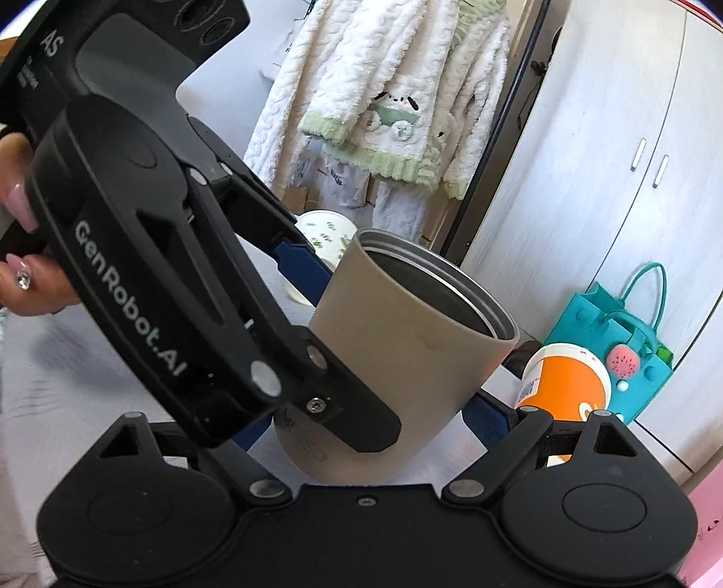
Find the distance between the spot at (246, 87) and the spot at (536, 195). Measure in centimetres.
112.4
Find the distance between the spot at (173, 377) and the spot at (274, 175). Measure in centimetres.
89.8
Find the distance between the spot at (131, 538) and the spot at (553, 225). Measure in centimetres.
91.6
